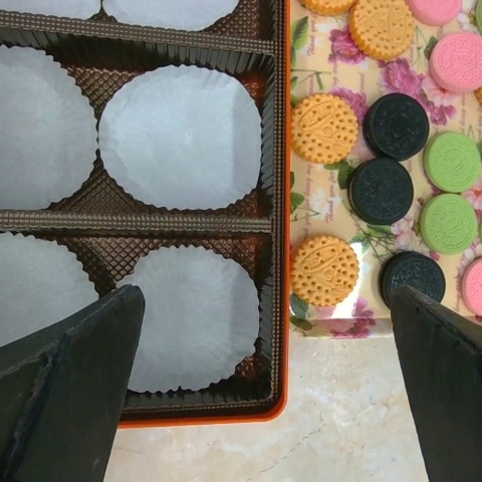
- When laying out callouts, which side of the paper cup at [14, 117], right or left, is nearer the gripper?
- right
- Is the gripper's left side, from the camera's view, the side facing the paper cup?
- yes
